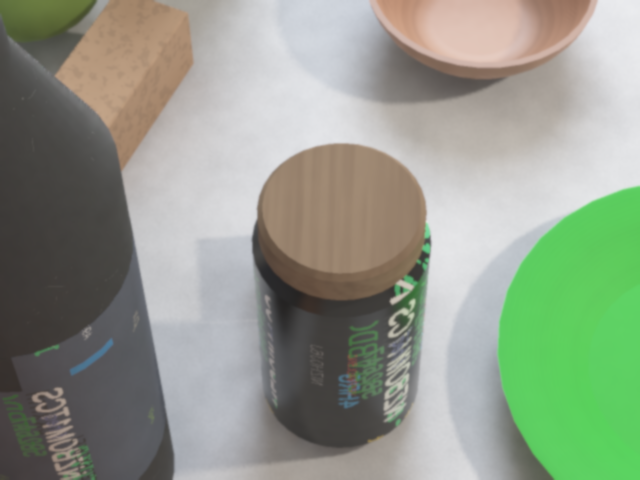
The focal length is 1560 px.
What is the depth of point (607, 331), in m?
0.624
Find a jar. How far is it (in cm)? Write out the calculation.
Position in the image: (341, 292)
Edge pixels: (255, 295), (426, 295)
Span in pixels = 426 - 255 = 171 px
Actual span: about 5.9 cm
Distance from the camera = focal length * actual span / span in pixels = 1560 * 5.9 / 171 = 53.8 cm
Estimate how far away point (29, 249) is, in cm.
41.8
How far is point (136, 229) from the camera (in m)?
0.658
